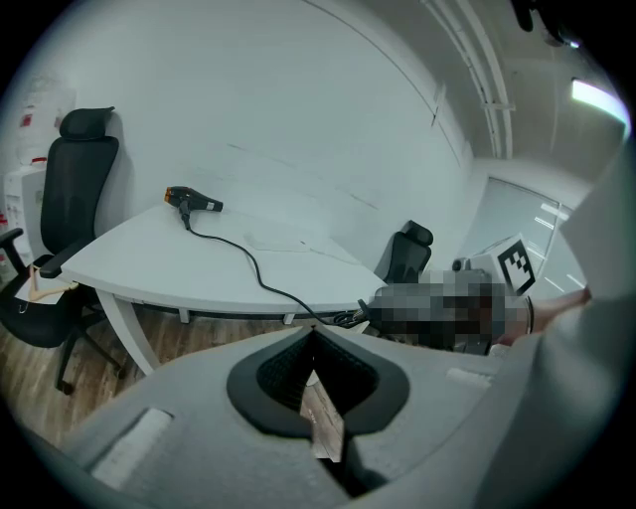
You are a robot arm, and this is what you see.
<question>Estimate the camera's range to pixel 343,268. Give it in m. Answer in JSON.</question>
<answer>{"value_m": 0.563}</answer>
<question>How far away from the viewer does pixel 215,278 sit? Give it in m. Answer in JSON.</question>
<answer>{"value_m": 0.255}</answer>
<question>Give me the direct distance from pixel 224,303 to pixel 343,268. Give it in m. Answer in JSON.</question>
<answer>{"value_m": 0.426}</answer>
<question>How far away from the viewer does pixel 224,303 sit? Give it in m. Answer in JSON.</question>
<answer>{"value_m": 0.223}</answer>
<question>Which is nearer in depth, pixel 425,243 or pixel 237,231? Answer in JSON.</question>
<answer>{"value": "pixel 237,231"}</answer>
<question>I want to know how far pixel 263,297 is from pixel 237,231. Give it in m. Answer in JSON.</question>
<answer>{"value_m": 0.327}</answer>
